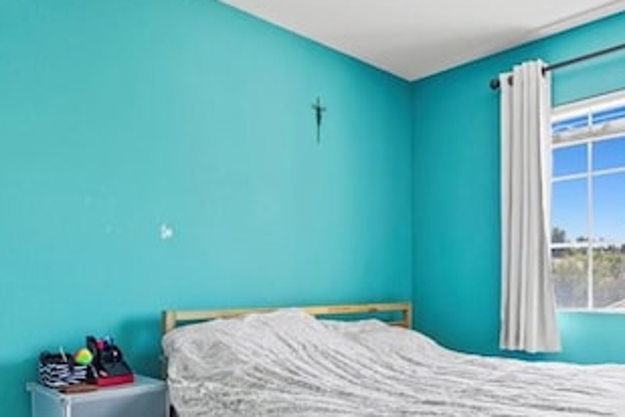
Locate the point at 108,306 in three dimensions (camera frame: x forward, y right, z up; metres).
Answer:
(2.70, -0.96, -0.49)

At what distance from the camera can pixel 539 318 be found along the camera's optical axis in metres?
3.11

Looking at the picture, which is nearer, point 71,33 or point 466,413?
point 466,413

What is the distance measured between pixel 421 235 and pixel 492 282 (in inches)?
29.6

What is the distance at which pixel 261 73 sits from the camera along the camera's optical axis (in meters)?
3.44

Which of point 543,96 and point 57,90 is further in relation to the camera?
point 543,96

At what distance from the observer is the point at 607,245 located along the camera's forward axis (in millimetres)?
3057

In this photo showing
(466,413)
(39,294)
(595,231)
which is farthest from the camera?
(595,231)

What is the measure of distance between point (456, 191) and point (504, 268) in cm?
78

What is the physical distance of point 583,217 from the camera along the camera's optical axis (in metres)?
3.22

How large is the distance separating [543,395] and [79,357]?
1.90m

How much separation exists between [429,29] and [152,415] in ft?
9.00

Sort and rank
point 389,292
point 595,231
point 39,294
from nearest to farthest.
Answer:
point 39,294
point 595,231
point 389,292

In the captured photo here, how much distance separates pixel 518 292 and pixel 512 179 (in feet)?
2.43

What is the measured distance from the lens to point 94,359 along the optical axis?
7.69 feet

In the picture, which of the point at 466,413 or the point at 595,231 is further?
the point at 595,231

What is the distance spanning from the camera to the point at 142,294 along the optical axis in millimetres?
2808

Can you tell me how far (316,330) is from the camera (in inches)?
113

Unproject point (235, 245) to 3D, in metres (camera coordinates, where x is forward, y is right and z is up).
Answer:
(3.18, -0.42, -0.24)

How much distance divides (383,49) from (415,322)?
2.01 metres

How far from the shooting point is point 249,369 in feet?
7.64

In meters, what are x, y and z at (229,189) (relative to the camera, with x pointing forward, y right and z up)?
(3.21, -0.44, 0.08)

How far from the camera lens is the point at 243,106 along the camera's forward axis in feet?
10.9
